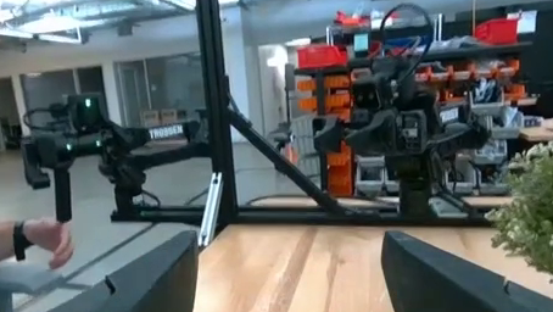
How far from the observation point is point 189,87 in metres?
5.006

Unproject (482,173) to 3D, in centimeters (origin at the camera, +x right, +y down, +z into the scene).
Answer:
(107.8, 9.6, 214.4)

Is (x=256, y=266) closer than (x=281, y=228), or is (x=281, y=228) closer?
(x=256, y=266)

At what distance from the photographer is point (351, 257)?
1.998ft

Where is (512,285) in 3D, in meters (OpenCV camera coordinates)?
(0.043, 0.024, 0.073)

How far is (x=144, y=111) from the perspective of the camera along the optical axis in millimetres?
5010

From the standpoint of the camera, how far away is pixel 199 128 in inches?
36.02

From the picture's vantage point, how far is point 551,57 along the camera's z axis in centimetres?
384.7

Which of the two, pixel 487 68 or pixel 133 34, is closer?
pixel 487 68

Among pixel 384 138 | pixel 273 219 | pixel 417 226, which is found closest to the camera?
pixel 384 138

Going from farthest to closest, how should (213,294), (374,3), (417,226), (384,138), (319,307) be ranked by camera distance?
(374,3)
(417,226)
(384,138)
(213,294)
(319,307)

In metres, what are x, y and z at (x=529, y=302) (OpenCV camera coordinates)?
(0.042, 0.024, 0.067)

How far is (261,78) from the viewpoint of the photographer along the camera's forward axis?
509.5 centimetres

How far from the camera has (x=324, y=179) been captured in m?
2.885

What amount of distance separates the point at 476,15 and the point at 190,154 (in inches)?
171.72

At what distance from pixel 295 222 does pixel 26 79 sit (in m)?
5.360

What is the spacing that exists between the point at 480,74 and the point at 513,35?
9.42 inches

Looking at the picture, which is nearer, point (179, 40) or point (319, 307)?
point (319, 307)

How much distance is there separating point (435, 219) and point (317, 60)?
2.258 m

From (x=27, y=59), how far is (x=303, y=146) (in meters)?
4.013

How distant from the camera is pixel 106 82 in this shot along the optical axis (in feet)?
16.289

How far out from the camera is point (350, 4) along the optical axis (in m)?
4.949

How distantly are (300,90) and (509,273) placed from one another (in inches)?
98.89
